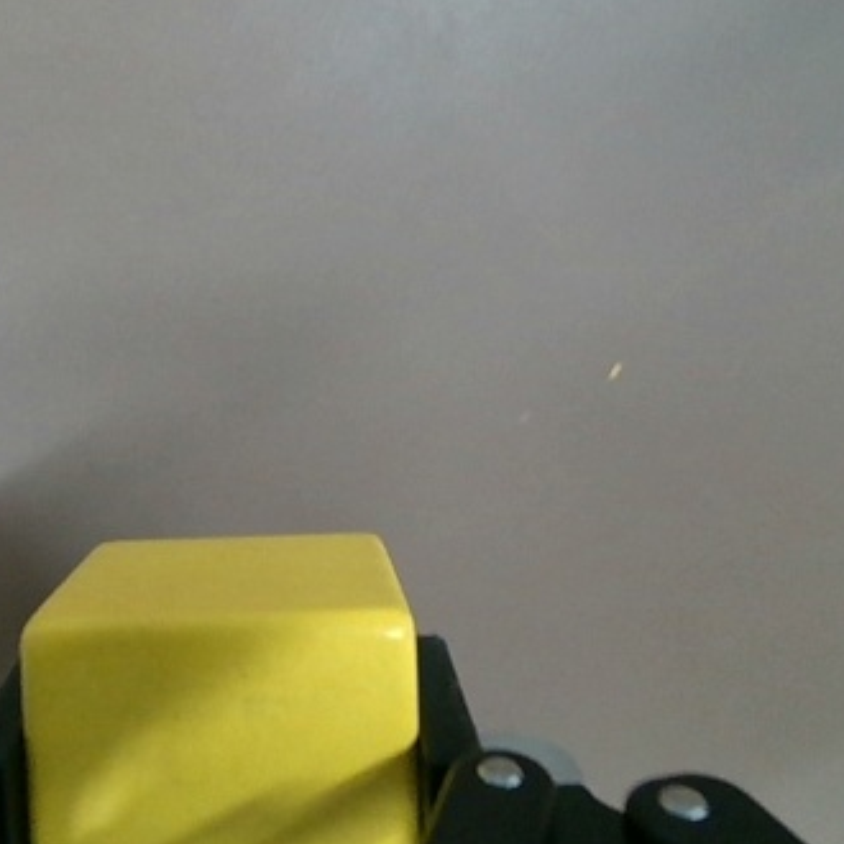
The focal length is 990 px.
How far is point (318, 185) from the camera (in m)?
0.434
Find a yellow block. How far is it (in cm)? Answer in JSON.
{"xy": [223, 696], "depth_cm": 12.7}
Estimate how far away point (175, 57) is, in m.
0.425
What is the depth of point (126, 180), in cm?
43.2
